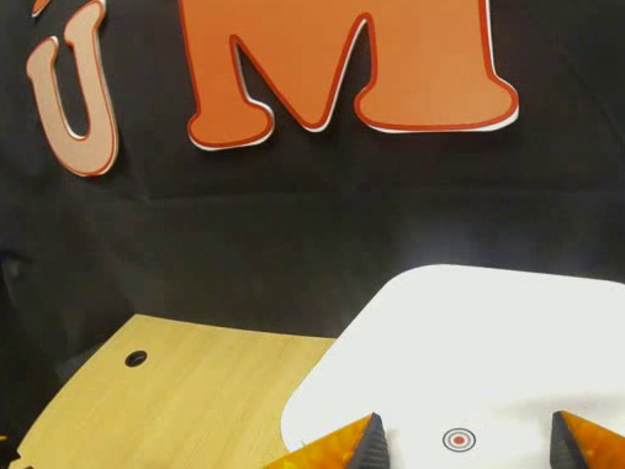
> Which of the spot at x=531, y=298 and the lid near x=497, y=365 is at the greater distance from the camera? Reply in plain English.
The spot at x=531, y=298, by depth.
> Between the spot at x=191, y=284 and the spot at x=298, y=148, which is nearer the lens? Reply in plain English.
Should be the spot at x=298, y=148.
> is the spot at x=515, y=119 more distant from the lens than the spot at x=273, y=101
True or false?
False
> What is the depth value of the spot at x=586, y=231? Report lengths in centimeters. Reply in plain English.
Looks like 34.1 cm.
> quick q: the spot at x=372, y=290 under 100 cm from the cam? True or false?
True
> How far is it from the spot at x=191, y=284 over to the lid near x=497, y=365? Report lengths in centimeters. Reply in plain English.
Straight line: 58.6 cm.
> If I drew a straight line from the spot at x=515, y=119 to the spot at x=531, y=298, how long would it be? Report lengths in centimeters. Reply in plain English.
They're about 18.3 cm apart.
